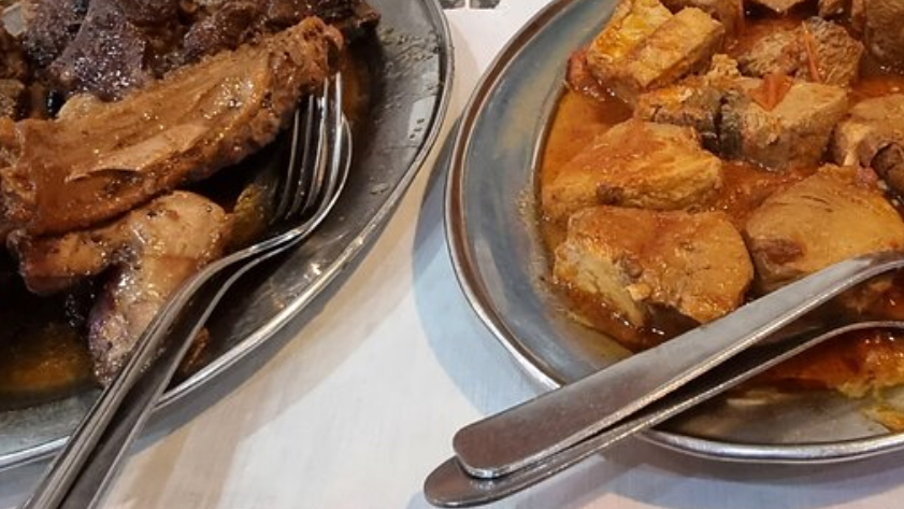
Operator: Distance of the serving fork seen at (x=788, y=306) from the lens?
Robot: 321 millimeters
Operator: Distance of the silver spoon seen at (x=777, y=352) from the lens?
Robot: 318 millimeters
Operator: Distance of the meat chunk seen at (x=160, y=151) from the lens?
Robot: 395 millimeters
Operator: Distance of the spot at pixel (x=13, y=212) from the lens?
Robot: 362 millimeters
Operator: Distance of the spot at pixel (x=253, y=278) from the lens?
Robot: 368 millimeters
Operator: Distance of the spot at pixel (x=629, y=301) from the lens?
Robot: 341 millimeters
